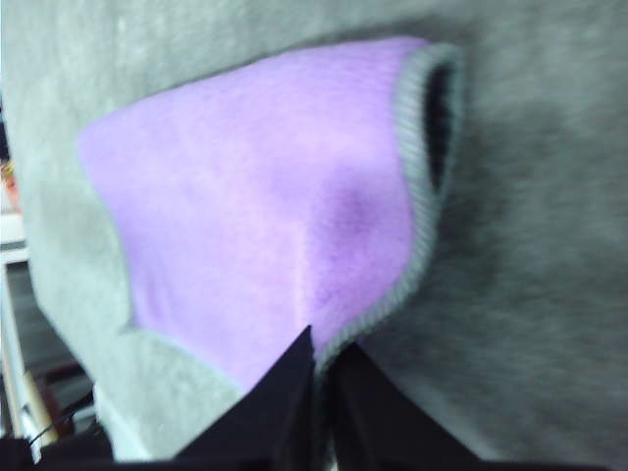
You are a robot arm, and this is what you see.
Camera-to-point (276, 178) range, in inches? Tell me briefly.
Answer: Point (276, 178) lies at roughly 5.3 inches from the camera.
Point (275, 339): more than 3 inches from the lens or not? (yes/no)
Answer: yes
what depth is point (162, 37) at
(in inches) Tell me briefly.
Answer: The estimated depth of point (162, 37) from the camera is 8.3 inches.
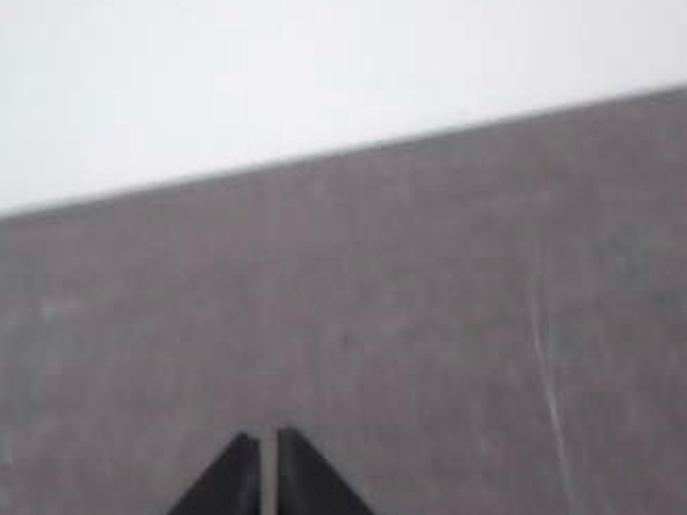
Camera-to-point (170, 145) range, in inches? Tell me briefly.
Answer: Point (170, 145) lies at roughly 27.9 inches from the camera.
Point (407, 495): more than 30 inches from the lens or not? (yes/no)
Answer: no
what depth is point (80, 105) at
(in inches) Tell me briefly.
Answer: The estimated depth of point (80, 105) from the camera is 27.1 inches.
